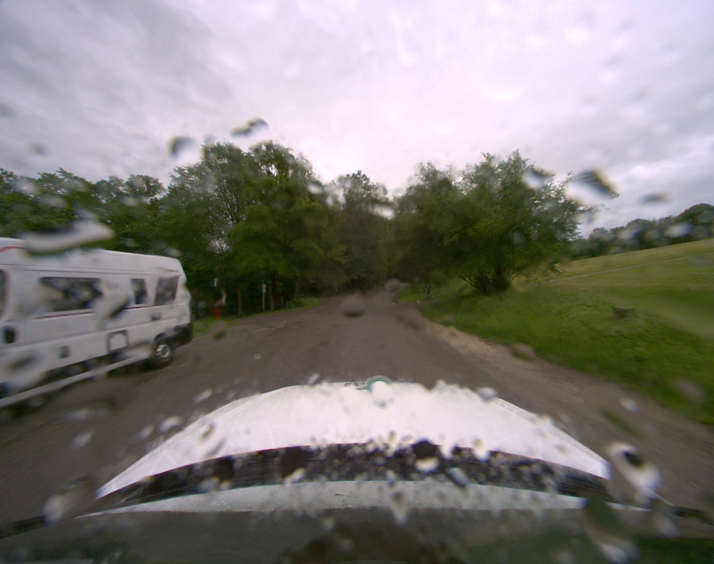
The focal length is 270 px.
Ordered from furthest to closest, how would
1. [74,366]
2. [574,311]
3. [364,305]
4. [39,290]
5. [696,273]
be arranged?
[364,305] → [696,273] → [574,311] → [74,366] → [39,290]

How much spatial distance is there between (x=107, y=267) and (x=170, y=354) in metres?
2.21

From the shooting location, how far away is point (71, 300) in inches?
173

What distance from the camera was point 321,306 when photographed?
20.2 m

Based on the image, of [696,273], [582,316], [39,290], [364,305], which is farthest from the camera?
[364,305]

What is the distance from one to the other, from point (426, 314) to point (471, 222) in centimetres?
465

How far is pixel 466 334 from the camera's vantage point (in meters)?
8.56

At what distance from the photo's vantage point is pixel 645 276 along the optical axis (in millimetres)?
11724

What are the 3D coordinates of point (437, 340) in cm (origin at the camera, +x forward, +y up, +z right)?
(703, -157, 199)

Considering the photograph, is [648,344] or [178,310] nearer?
[648,344]

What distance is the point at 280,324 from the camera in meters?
11.4

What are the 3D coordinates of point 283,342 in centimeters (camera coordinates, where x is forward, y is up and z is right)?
(719, -166, -210)

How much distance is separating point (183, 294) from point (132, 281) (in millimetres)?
1346

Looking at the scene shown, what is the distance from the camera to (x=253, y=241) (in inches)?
740

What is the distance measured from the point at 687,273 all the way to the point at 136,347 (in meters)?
17.7

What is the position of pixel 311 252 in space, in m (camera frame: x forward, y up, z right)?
(19.81, 2.06, -3.75)

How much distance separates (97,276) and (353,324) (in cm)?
714

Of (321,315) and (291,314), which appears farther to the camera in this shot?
(291,314)

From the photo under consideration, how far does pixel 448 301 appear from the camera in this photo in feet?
50.4

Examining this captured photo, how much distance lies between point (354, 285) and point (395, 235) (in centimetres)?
3020

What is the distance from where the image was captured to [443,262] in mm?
12189

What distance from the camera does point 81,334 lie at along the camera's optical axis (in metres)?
4.14
